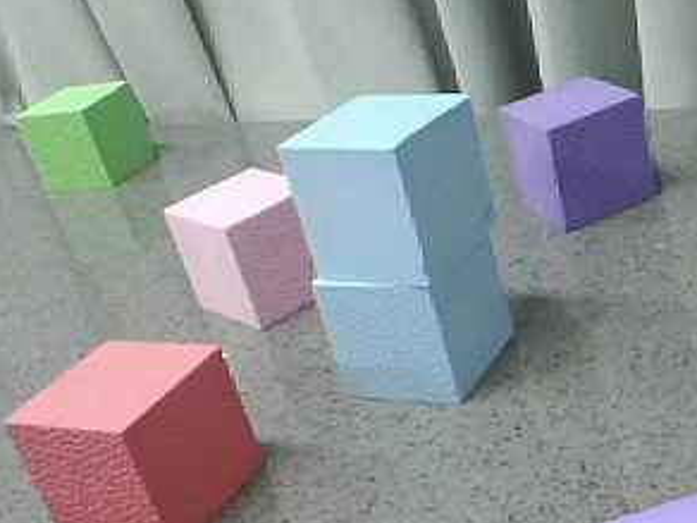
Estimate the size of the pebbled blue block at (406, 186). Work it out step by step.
Actual span: about 8.2 cm
Opposite edges: (301, 216), (484, 164)
Apparent span = sqrt((484 - 301)^2 + (216 - 164)^2) = 190 px
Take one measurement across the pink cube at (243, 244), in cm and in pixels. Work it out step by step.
Actual span: about 8.3 cm
Opposite edges: (219, 183), (274, 320)
Apparent span = sqrt((274 - 219)^2 + (320 - 183)^2) = 148 px
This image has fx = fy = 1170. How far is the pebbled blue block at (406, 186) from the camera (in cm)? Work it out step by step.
Depth = focal length * actual span / apparent span = 1170 * 8.2 / 190 = 50.5 cm
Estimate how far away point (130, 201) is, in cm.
83.6
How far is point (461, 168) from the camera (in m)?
0.497
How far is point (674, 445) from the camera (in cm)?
45.9
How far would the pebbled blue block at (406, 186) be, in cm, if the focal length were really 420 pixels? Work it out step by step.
Depth = focal length * actual span / apparent span = 420 * 8.2 / 190 = 18.1 cm
